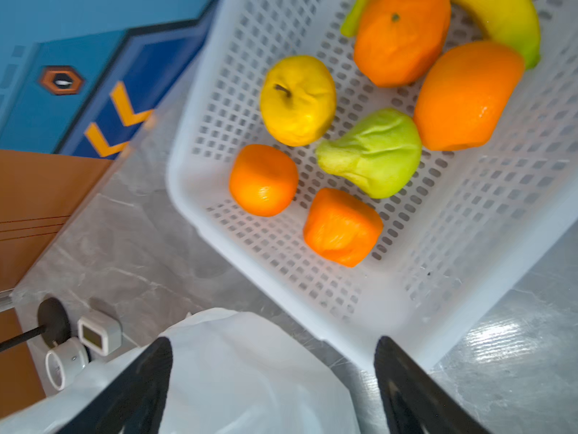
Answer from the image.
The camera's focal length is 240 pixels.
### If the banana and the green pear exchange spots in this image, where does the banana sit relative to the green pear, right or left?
left

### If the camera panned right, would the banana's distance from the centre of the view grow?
no

